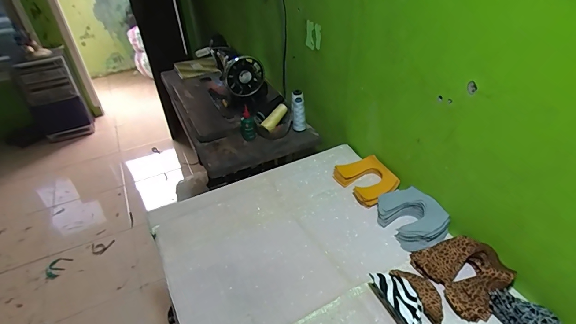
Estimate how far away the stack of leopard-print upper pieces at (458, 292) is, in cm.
67.3
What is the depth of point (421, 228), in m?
0.765
